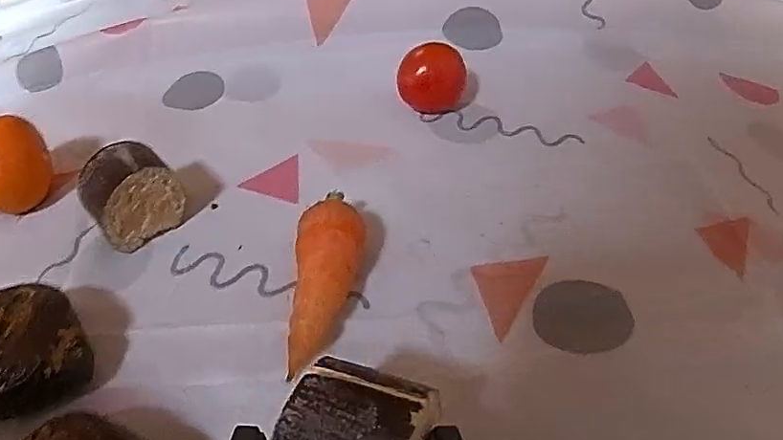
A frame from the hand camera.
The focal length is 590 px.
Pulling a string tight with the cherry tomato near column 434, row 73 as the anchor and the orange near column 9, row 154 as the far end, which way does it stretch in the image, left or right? Left.
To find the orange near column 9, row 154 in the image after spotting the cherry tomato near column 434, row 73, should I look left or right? Left.
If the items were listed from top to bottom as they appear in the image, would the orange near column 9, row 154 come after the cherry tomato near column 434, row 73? Yes.
